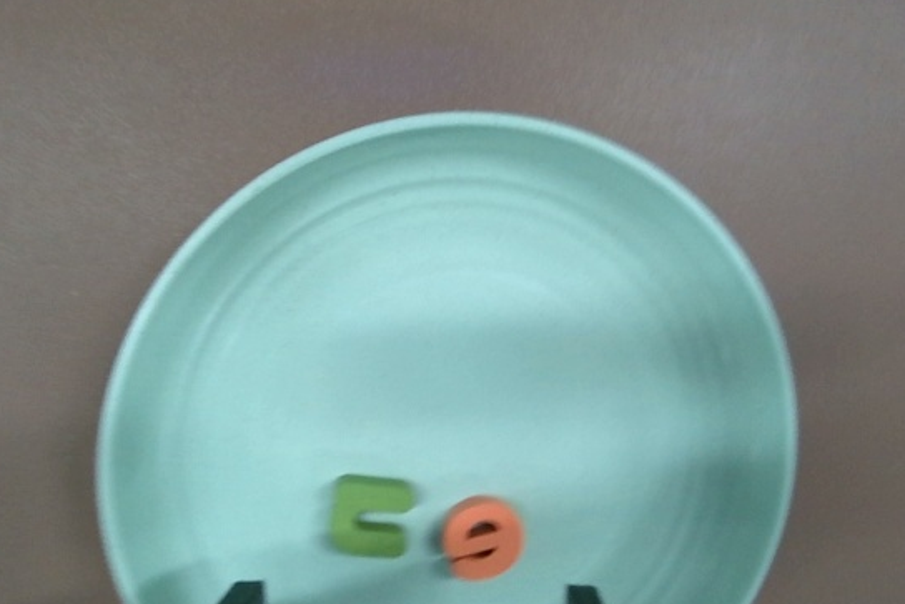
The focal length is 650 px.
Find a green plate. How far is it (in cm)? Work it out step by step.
Location: (451, 305)
Edge pixels: (98, 444), (794, 444)
Span in the image = 794 − 98 = 696 px
Actual span ≈ 19.6 cm
Depth = focal length × actual span ÷ span in the image = 650 × 19.6 ÷ 696 = 18.3 cm
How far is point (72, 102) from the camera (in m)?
0.171
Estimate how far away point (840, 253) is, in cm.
21.7
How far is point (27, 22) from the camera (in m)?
0.166
